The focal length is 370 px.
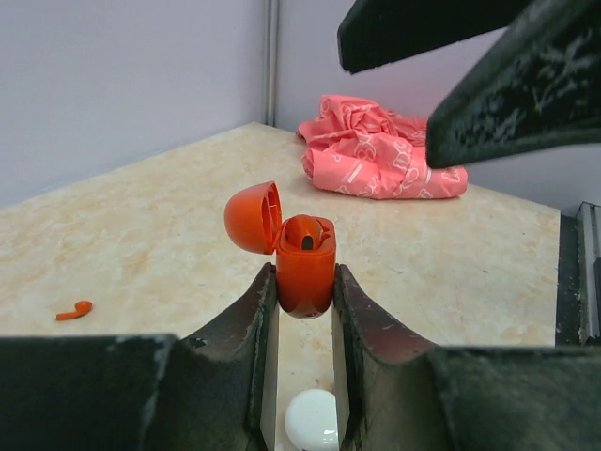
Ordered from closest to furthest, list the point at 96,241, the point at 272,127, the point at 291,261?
the point at 291,261, the point at 96,241, the point at 272,127

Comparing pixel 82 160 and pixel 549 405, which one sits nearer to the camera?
pixel 549 405

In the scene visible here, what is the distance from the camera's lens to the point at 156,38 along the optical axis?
0.642 m

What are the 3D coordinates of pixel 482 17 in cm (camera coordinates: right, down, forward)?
(5.3, -6.3, 10.9)

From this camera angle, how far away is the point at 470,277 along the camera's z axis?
47.4cm

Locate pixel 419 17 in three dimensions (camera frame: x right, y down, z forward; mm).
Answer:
(33, -60, 104)

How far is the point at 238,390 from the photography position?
6.1 cm

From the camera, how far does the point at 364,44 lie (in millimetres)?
105

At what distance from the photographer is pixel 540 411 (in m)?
0.031

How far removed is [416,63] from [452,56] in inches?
2.74

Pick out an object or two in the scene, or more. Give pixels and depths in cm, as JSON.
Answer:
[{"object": "red charging case", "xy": [305, 266], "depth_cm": 11.5}]

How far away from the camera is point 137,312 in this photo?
380mm

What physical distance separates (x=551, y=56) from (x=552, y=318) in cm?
45.8

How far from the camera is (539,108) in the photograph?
0.213ft

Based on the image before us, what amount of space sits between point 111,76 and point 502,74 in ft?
2.247

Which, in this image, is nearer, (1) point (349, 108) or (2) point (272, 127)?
(1) point (349, 108)

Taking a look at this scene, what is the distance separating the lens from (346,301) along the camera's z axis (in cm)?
10.3

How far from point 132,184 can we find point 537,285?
62.2 centimetres
